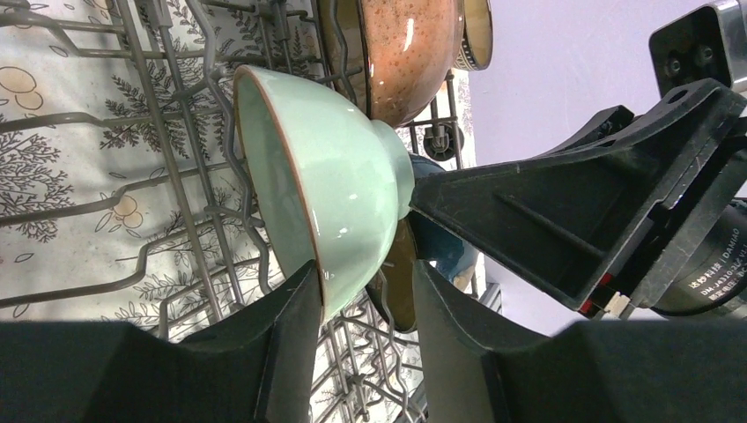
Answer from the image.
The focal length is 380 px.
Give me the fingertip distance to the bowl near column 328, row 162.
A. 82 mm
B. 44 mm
B
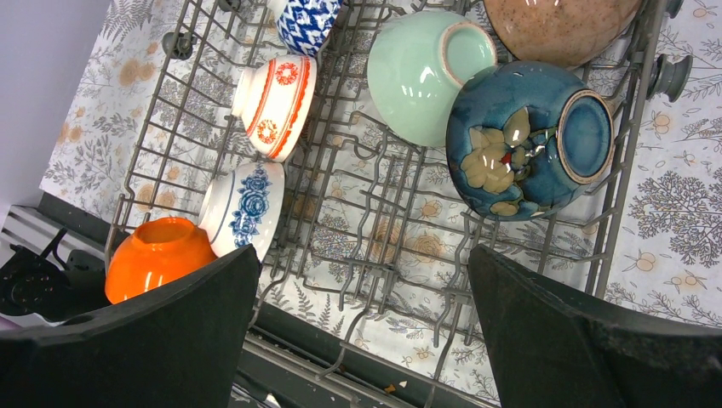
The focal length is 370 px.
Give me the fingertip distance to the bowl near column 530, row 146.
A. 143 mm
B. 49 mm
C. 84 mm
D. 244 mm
A
